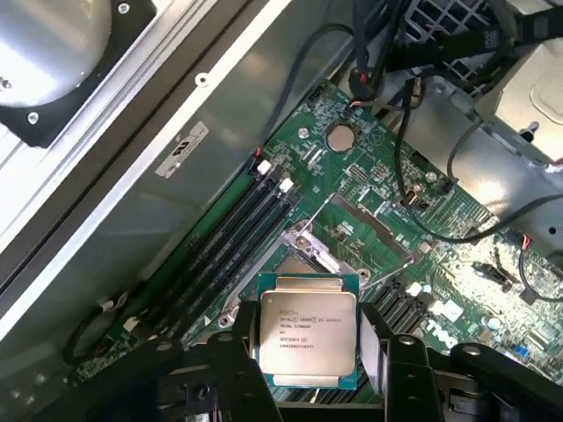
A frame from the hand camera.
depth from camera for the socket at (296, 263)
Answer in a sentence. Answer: The distance from the camera to the socket at (296, 263) is 25.6 cm.
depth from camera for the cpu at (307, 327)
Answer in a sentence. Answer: The distance from the camera to the cpu at (307, 327) is 13.6 cm.
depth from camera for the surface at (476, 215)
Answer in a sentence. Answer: The distance from the camera to the surface at (476, 215) is 25.8 cm.
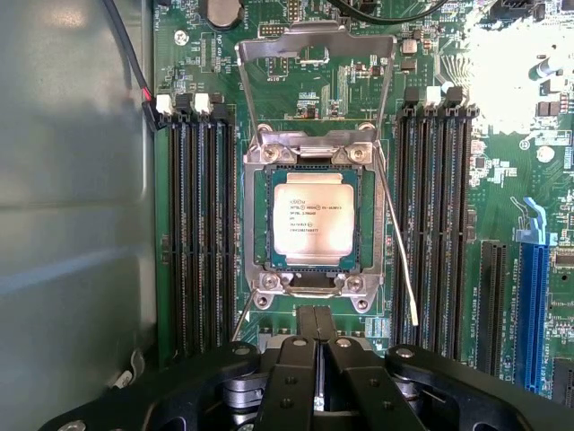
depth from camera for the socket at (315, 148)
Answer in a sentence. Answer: The distance from the camera to the socket at (315, 148) is 18.9 cm.
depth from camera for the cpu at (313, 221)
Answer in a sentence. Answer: The distance from the camera to the cpu at (313, 221) is 19.0 cm.
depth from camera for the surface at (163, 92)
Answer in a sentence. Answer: The distance from the camera to the surface at (163, 92) is 20.0 cm.
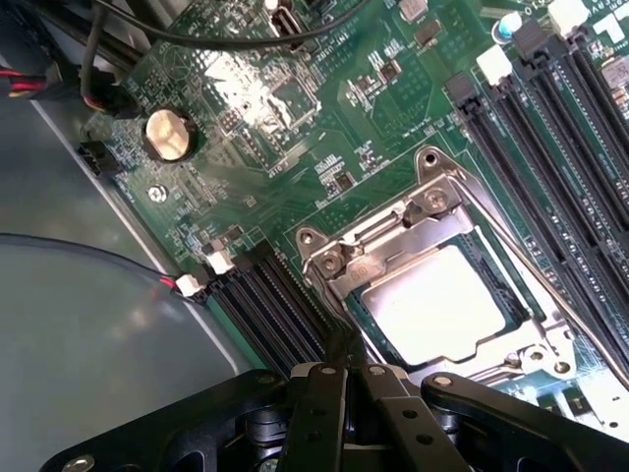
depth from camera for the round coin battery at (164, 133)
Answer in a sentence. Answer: The distance from the camera to the round coin battery at (164, 133) is 15.6 cm.
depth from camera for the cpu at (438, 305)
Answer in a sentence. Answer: The distance from the camera to the cpu at (438, 305) is 14.6 cm.
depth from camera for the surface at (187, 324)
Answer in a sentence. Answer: The distance from the camera to the surface at (187, 324) is 17.4 cm.
